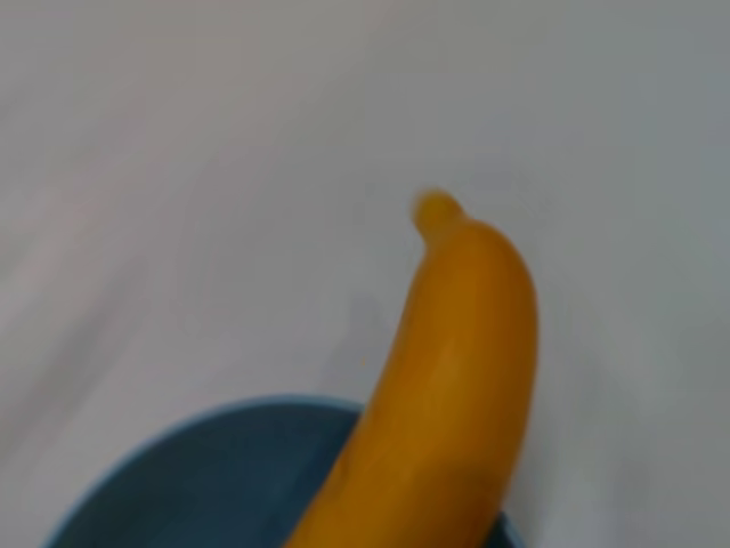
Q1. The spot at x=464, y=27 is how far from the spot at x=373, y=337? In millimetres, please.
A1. 191 millimetres

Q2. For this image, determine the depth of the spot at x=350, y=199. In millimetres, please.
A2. 331 millimetres

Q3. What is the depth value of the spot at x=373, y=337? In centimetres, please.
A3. 29.1 centimetres

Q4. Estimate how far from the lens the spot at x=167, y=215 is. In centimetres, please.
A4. 34.4 centimetres

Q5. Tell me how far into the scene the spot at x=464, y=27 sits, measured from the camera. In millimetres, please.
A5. 380 millimetres

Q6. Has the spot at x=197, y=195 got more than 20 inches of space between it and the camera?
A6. no

